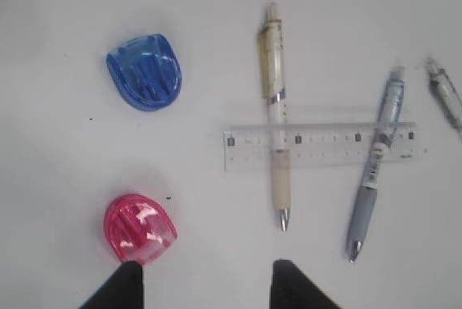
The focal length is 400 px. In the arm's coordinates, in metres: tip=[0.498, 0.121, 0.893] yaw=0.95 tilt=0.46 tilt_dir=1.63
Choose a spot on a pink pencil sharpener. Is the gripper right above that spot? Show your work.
Pink pencil sharpener: pixel (141, 229)
Going straight down, the gripper lands at: (132, 223)
Gap right in the image ≈ 0.005 m
Gap up in the image ≈ -0.004 m
Image right, in the arm's axes = (cos(yaw), sin(yaw)) = (cos(0.95), sin(0.95)) = (0.582, 0.813)
Image up, in the arm's axes = (-sin(yaw), cos(yaw)) = (-0.813, 0.582)
Move = gap right × image right + gap up × image up = 0.005 × (0.582, 0.813) + (-0.004) × (-0.813, 0.582) = (0.006, 0.002) m
Target = tip + move = (0.498, 0.121) + (0.006, 0.002) = (0.504, 0.123) m
Distance to move = √(0.006² + 0.002²) = 0.006 m
Lined up (within 0.02 m)? 0.006 < 0.02, so yes
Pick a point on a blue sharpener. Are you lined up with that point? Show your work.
Blue sharpener: pixel (145, 71)
Going straight down, the gripper lands at: (132, 223)
Gap right in the image ≈ 0.008 m
Gap up in the image ≈ 0.083 m
Image right, in the arm's axes = (cos(yaw), sin(yaw)) = (cos(0.95), sin(0.95)) = (0.582, 0.813)
Image up, in the arm's axes = (-sin(yaw), cos(yaw)) = (-0.813, 0.582)
Move = gap right × image right + gap up × image up = 0.008 × (0.582, 0.813) + 0.083 × (-0.813, 0.582) = (-0.063, 0.055) m
Target = tip + move = (0.498, 0.121) + (-0.063, 0.055) = (0.435, 0.176) m
Distance to move = √((-0.063)² + 0.055²) = 0.084 m
Lined up (within 0.02 m)? 0.084 ≥ 0.02, so no
